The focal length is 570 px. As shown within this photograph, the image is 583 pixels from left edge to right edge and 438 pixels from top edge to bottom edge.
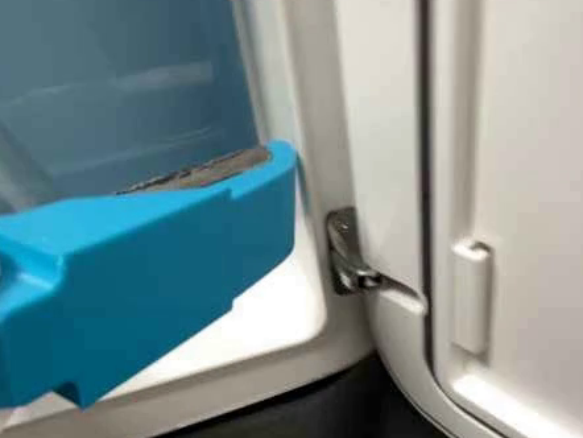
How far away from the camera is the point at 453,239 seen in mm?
150

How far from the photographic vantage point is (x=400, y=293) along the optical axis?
18.2cm

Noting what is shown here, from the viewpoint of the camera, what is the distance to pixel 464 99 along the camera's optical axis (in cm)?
13.3

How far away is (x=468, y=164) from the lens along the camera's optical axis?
141 millimetres

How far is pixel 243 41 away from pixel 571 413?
0.572 ft

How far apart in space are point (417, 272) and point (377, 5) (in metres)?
0.07

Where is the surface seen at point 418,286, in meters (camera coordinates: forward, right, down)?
(0.169, 0.038, 0.020)

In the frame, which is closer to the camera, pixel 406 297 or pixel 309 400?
pixel 406 297

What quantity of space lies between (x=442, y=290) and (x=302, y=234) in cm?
6.8

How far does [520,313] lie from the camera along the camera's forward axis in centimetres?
14.9

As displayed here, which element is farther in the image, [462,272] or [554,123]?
[462,272]

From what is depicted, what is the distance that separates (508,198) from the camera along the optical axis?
137 mm

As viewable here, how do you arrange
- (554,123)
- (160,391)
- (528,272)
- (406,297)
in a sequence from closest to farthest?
1. (554,123)
2. (528,272)
3. (406,297)
4. (160,391)

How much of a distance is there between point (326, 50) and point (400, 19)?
3.2 cm

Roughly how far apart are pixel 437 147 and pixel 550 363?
0.06 metres

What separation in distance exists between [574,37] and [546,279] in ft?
0.19

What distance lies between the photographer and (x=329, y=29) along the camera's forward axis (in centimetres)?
15.9

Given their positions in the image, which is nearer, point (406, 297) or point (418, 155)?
point (418, 155)

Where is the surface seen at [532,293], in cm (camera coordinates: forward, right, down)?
(14.3, 6.0, 1.9)

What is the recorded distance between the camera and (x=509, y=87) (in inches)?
4.94

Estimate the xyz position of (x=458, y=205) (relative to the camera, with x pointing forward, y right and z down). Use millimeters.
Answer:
(146, 42, -3)

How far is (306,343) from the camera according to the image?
0.22 m

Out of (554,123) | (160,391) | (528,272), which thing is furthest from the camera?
(160,391)
